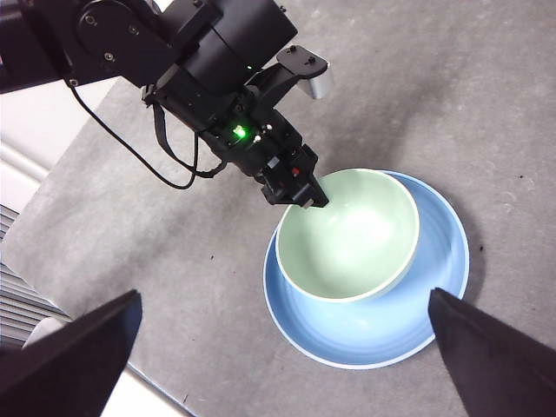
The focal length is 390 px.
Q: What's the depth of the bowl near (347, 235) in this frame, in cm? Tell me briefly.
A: Seen from the camera, the bowl near (347, 235) lies at a depth of 42 centimetres.
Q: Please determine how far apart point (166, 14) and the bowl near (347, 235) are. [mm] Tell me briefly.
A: Measured point to point, point (166, 14) and the bowl near (347, 235) are 264 millimetres apart.
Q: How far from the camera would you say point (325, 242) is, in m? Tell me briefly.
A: The estimated depth of point (325, 242) from the camera is 0.41 metres.
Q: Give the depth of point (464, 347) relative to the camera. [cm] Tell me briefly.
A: The estimated depth of point (464, 347) from the camera is 10 centimetres.
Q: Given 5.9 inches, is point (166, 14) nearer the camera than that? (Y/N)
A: N
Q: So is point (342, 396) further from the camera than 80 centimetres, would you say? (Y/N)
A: N
